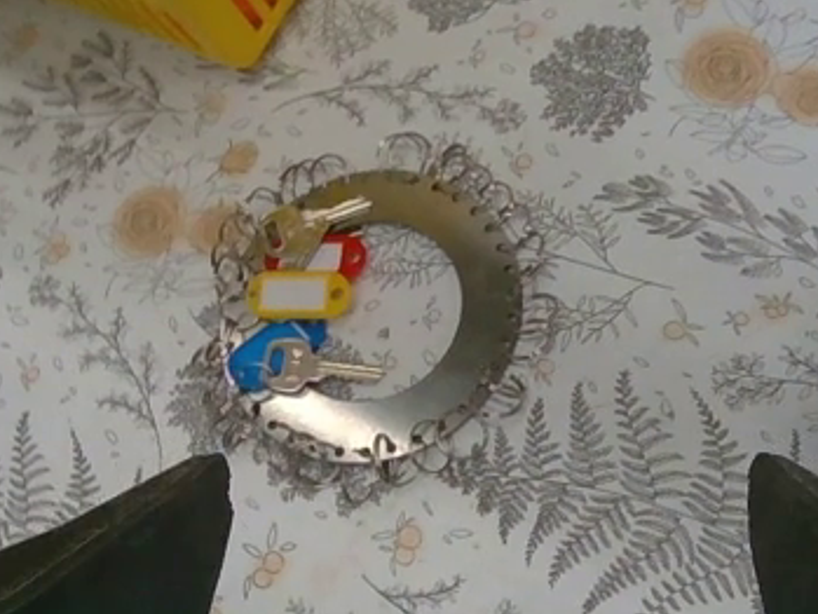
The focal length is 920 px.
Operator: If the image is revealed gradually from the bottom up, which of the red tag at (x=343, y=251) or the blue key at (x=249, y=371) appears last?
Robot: the red tag
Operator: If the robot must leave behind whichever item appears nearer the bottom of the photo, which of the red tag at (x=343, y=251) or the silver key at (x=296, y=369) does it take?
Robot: the red tag
